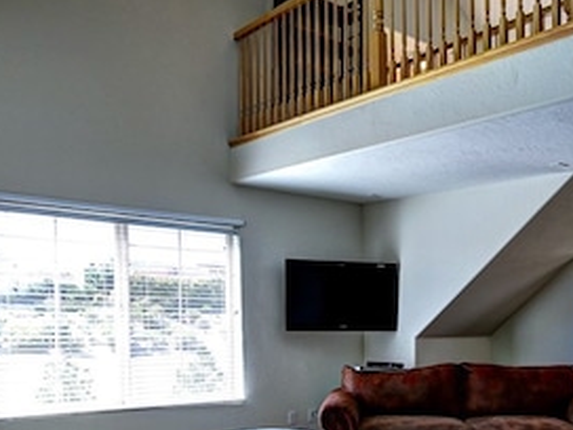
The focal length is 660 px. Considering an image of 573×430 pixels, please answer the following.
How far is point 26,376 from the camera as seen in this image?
4515 mm

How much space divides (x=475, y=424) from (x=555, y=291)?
1.65 metres

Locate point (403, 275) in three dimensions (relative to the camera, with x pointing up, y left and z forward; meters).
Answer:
(-0.52, -1.02, 5.58)

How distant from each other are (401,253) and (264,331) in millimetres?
1319

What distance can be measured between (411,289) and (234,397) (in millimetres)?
1659

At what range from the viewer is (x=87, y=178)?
15.7 feet

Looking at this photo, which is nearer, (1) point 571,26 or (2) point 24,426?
(1) point 571,26

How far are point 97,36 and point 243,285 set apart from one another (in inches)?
79.8

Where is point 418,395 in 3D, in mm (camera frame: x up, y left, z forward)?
(-1419, -1039, 5033)

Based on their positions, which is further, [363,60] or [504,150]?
[363,60]

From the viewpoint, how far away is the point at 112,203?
4.84 m

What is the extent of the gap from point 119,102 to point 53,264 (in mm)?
1185

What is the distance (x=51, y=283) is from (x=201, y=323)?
1081 millimetres

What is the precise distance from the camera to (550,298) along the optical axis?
5604 mm

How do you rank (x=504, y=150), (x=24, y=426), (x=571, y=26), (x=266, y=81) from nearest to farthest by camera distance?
(x=571, y=26) → (x=504, y=150) → (x=24, y=426) → (x=266, y=81)

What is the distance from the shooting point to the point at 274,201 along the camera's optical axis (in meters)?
5.53

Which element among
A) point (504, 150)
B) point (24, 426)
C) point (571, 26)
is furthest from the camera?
point (24, 426)

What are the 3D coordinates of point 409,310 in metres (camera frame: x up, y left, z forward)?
(-0.82, -1.07, 5.53)

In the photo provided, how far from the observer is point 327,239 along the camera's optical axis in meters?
5.79

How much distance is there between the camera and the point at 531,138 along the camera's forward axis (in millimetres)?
3371

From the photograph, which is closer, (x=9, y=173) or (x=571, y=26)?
(x=571, y=26)

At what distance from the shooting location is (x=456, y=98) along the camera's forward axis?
3.33 metres

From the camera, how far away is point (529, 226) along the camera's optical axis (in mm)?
4545
